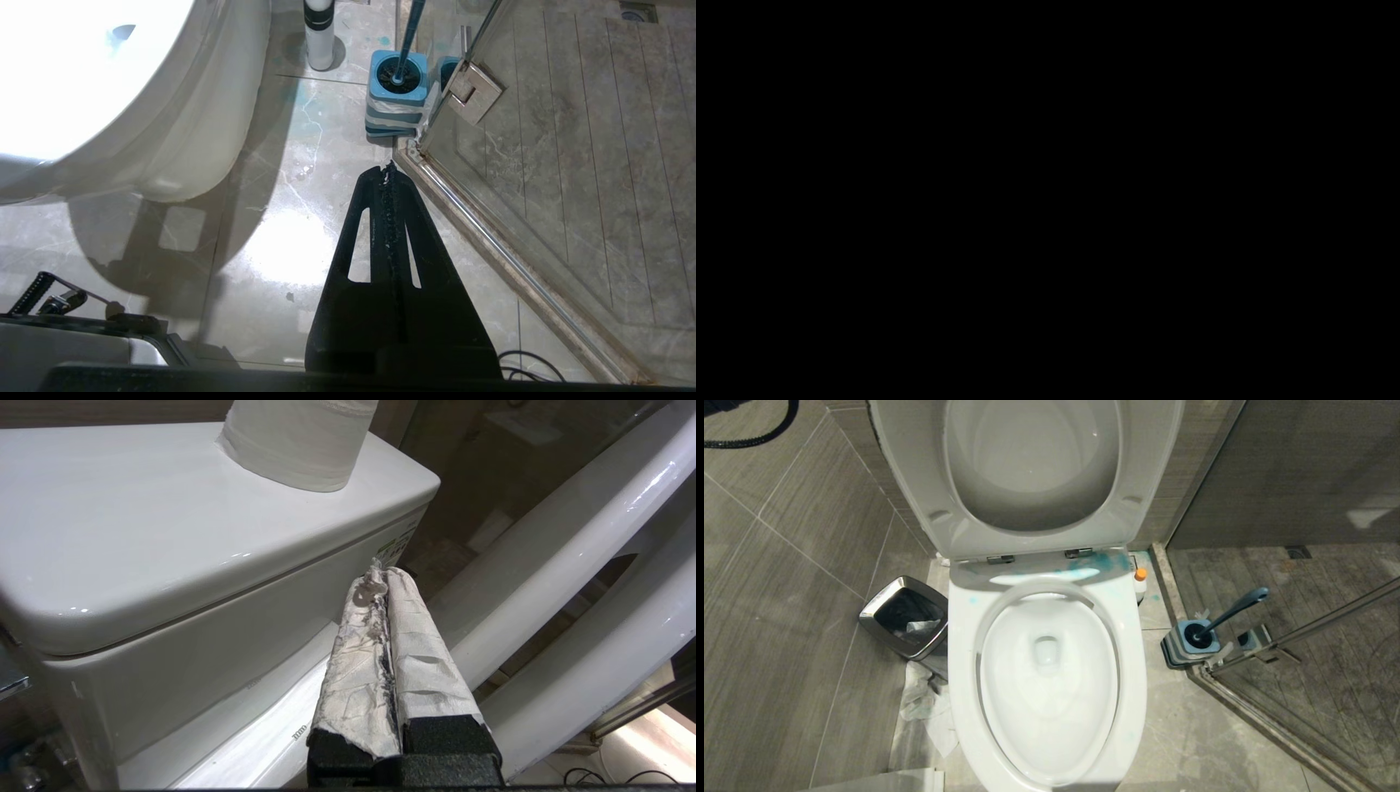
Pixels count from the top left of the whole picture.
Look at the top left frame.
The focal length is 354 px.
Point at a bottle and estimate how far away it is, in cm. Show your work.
Pixel: (318, 33)
Edges: (305, 35), (335, 35)
Span in pixels = 335 − 305 = 30 px
Real span ≈ 5.9 cm
Distance from the camera = focal length × real span ÷ span in pixels = 354 × 5.9 ÷ 30 = 69.6 cm
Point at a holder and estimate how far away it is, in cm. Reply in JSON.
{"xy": [396, 81], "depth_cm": 60.3}
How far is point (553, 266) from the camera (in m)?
0.594
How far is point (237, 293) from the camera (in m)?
0.641
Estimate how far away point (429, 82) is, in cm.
58.9
